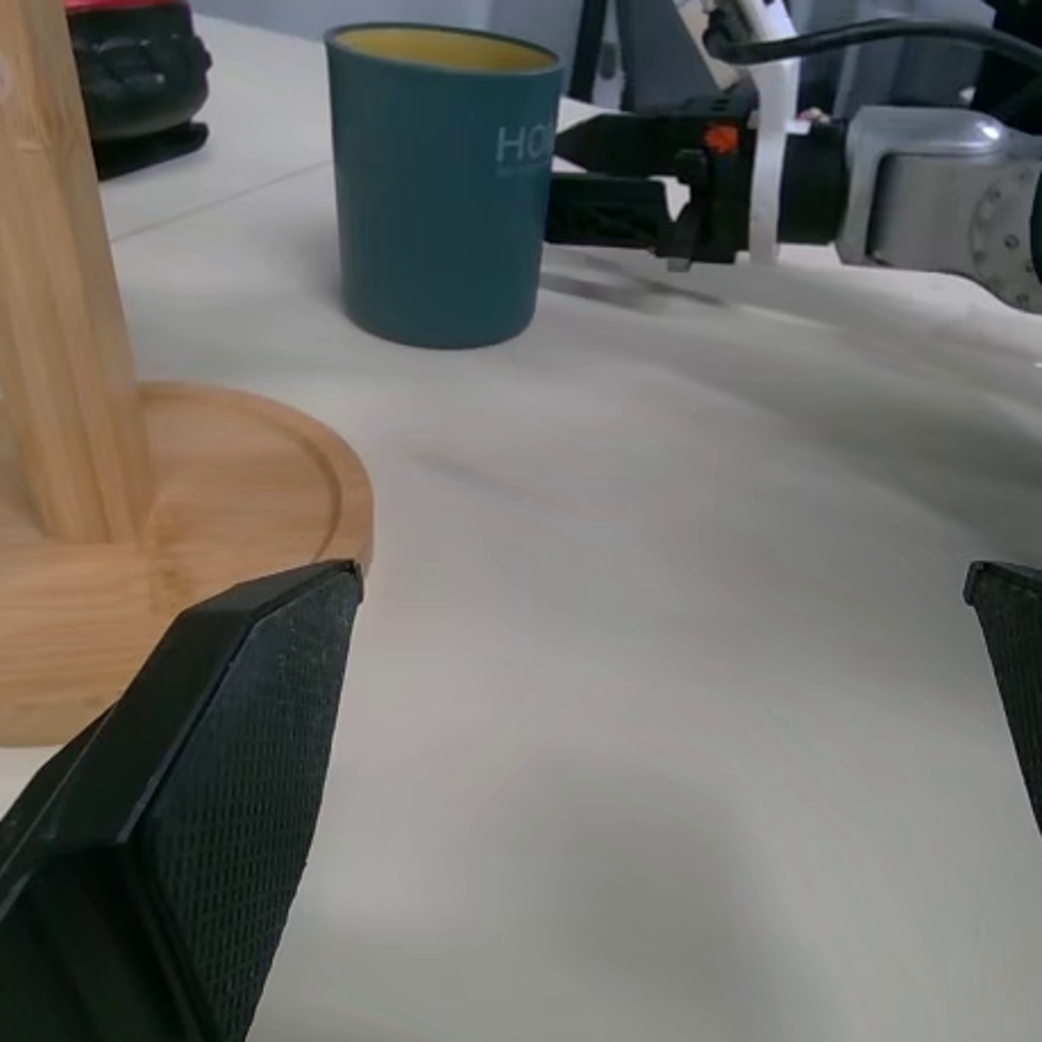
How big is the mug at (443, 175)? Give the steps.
Actual size ≈ 11.7 cm
Edges: (443, 28), (443, 348)
Apparent size = 348 − 28 = 320 px
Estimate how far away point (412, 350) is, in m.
0.327
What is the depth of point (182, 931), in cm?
6.1
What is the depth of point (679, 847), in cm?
17.3
